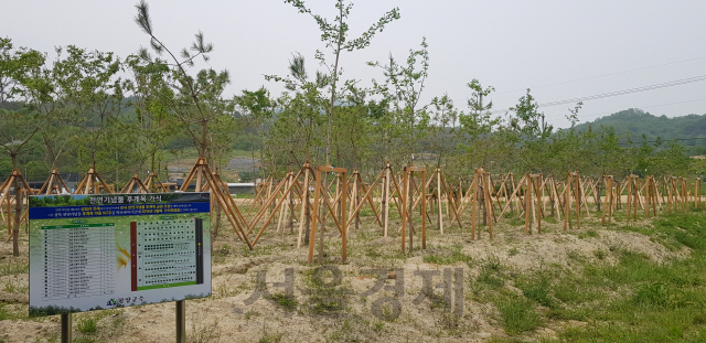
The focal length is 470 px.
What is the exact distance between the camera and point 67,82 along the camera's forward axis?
1505 cm

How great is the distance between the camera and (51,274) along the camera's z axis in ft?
11.8

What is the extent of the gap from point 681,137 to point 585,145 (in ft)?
187

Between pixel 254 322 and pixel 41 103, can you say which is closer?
pixel 254 322

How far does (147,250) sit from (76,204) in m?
0.66

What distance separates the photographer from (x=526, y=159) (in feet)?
69.2

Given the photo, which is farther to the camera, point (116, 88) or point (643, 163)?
point (643, 163)

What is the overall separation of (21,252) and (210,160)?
25.2 ft

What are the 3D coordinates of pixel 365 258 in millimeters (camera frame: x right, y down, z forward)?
(234, 1611, 8664)

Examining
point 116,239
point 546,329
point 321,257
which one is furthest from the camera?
point 321,257

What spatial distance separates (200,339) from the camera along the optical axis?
472cm

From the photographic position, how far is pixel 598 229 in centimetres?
1350

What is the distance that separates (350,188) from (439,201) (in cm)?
727

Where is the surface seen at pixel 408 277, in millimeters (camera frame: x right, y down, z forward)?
(879, 1671, 7398)

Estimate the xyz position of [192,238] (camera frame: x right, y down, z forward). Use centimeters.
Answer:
(-143, 60, 416)

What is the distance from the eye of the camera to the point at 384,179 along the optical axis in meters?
11.7

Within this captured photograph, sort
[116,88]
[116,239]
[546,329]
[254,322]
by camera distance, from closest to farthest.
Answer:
[116,239] → [254,322] → [546,329] → [116,88]

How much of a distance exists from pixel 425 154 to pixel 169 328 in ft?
58.3

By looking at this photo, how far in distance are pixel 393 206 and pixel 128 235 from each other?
16642 millimetres

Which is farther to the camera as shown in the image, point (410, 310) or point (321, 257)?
point (321, 257)

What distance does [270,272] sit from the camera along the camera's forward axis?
7.18 meters

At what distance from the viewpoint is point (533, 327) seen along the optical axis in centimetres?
627

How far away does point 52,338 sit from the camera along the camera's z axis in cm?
466
